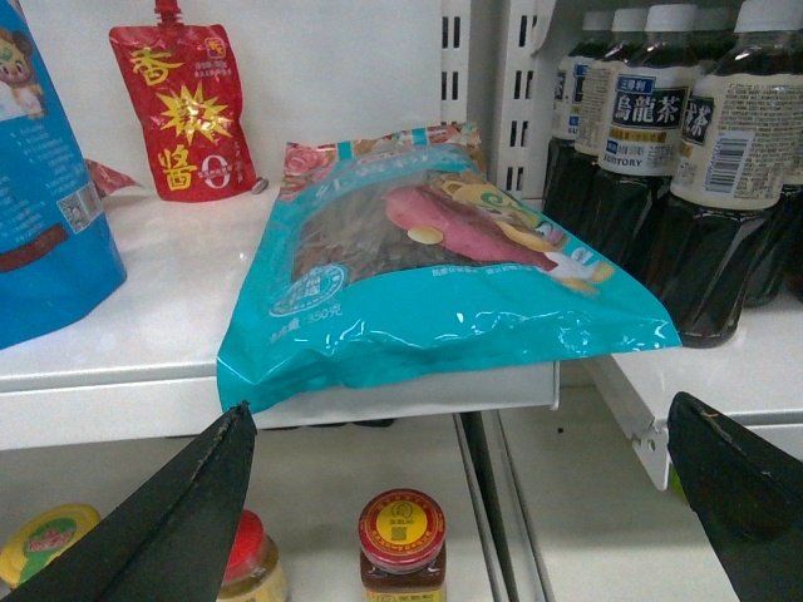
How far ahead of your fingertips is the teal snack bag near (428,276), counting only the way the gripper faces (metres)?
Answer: 0.141 m.
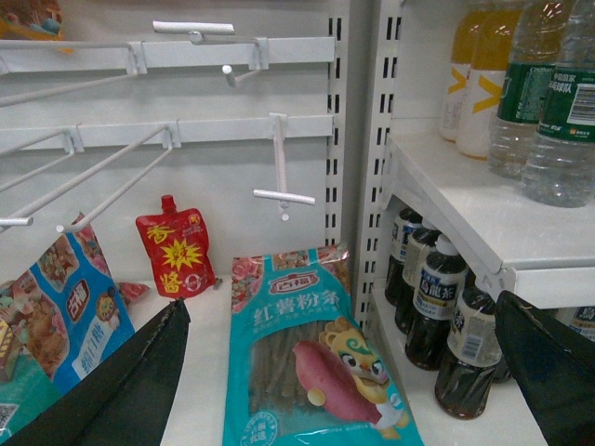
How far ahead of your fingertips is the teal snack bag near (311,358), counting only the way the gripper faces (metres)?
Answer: 0.224 m.
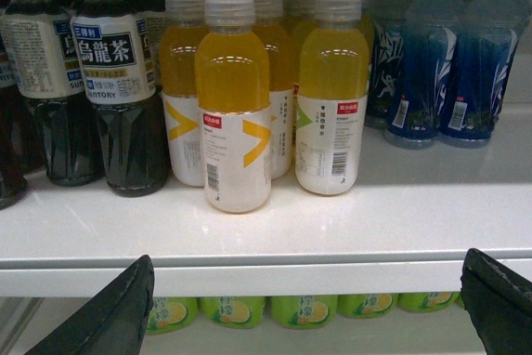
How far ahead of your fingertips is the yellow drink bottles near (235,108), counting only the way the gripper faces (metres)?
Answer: 0.214 m.
